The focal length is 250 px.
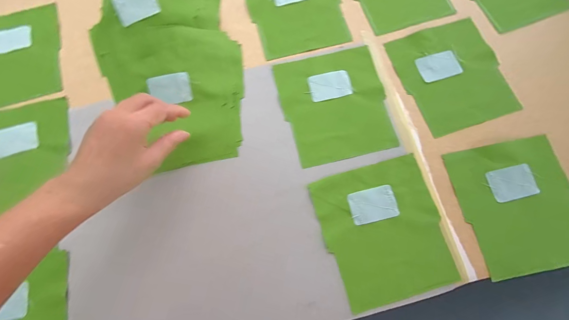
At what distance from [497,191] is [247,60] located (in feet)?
1.293

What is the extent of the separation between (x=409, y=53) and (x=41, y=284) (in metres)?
0.590

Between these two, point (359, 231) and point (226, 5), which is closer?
point (359, 231)

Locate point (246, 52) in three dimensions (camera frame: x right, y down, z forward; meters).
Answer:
(-0.059, -0.168, 0.394)

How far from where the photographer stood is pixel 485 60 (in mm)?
372

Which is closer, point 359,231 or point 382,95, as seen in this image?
point 359,231

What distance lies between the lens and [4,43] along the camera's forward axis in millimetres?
397

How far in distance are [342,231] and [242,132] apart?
0.193 m

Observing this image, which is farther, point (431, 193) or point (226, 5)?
point (226, 5)

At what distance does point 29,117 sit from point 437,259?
598 mm

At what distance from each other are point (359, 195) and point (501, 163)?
192 millimetres

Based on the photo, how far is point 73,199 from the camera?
229mm

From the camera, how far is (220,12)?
0.406 meters

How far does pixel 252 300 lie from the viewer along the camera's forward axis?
0.993 feet

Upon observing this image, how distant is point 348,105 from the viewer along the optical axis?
0.370 m

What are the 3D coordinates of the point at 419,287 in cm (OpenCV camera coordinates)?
(16.6, 15.7, 31.0)

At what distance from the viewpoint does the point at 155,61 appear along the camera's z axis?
36.4 cm

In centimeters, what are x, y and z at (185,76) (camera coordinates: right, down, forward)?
(-14.2, -11.9, 36.2)

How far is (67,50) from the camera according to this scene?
0.395m

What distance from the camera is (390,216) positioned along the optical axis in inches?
13.06

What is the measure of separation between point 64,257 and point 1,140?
197 millimetres
